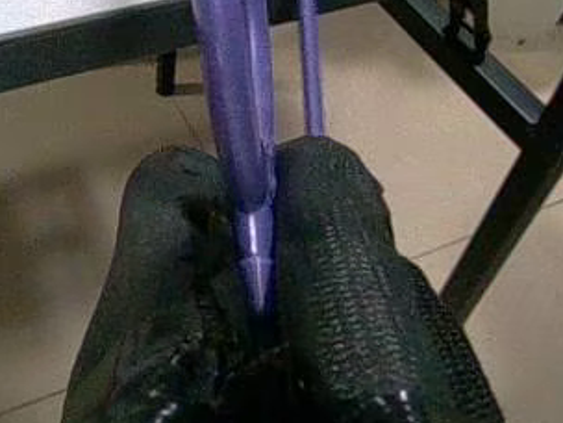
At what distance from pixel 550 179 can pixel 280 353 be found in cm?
52.9

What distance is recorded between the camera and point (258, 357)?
65mm

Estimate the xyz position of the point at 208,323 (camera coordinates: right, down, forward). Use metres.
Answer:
(-0.006, 0.010, 0.064)

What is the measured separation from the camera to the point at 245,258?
0.072 meters

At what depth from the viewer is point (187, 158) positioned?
0.084 metres

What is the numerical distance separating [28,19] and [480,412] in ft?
0.449

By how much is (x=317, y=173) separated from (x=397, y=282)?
16 mm

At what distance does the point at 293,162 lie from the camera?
79mm

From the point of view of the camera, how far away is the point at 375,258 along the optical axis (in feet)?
0.223

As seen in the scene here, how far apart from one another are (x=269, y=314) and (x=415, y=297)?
0.013 meters

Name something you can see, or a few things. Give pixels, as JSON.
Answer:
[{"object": "hanger", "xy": [237, 43]}]

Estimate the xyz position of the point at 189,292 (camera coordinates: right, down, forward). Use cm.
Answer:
(-0.8, 0.7, 6.7)

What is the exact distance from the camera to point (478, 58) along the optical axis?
56.3 cm

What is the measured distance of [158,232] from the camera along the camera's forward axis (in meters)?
0.074

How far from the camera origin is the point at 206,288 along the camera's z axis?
0.221ft
